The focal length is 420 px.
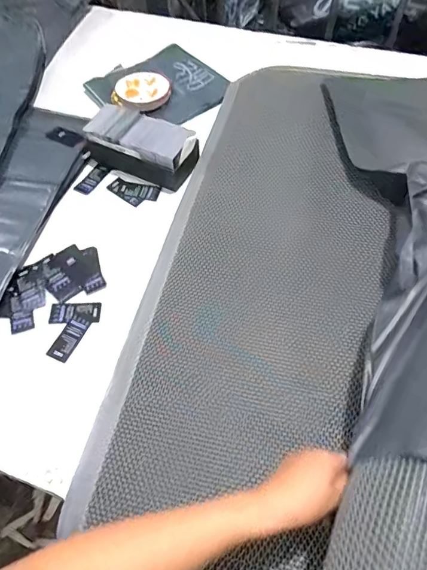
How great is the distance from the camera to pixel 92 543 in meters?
0.350

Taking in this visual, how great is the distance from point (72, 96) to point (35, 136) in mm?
207

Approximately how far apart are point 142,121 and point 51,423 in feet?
1.947

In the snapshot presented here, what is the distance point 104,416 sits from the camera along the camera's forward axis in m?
0.574

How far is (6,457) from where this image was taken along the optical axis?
612 mm

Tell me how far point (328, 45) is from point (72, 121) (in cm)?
70.3

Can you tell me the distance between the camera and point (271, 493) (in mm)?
403

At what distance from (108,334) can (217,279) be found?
7.98 inches

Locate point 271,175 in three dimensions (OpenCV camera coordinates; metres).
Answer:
(0.110, -0.208, 0.803)

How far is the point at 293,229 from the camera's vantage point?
2.468ft

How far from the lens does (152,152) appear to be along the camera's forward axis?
33.27 inches

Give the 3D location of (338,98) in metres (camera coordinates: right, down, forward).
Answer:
(0.255, -0.379, 0.859)

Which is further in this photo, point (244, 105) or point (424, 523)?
point (244, 105)

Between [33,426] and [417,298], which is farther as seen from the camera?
[33,426]

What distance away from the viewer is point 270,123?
85.2cm

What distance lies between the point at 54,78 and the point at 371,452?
1.107 metres

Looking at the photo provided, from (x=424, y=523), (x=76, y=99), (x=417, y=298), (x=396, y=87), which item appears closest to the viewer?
(x=424, y=523)

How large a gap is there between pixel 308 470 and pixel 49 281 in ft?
1.795

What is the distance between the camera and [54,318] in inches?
28.54

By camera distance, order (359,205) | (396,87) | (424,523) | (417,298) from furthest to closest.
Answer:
1. (396,87)
2. (359,205)
3. (417,298)
4. (424,523)

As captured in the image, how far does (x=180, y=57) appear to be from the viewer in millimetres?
1069

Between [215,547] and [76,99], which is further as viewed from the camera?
[76,99]

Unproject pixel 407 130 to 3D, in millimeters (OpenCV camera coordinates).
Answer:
(364, -289, 791)
